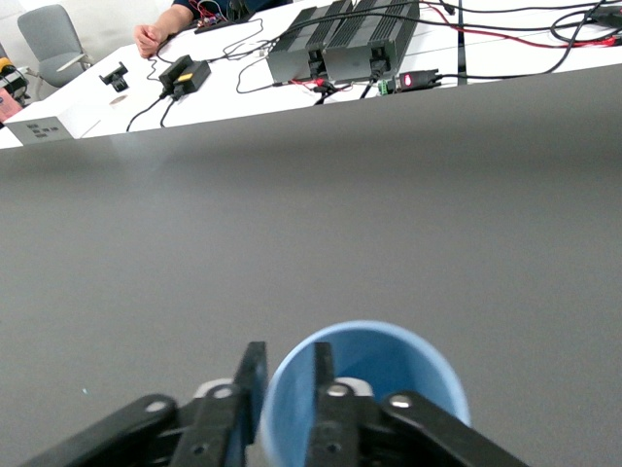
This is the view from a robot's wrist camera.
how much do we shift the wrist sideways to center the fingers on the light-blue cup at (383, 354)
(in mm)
right by 41
